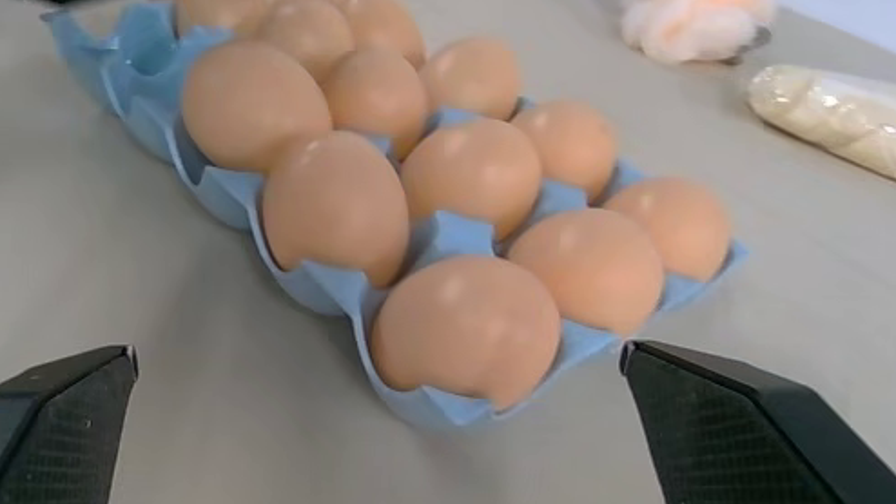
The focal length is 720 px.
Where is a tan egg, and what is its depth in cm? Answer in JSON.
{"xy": [468, 329], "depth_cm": 17.3}
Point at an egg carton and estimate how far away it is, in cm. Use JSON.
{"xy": [133, 71], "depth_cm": 26.6}
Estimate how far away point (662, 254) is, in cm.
22.0
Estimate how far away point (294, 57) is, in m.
0.268
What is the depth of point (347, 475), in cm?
17.6
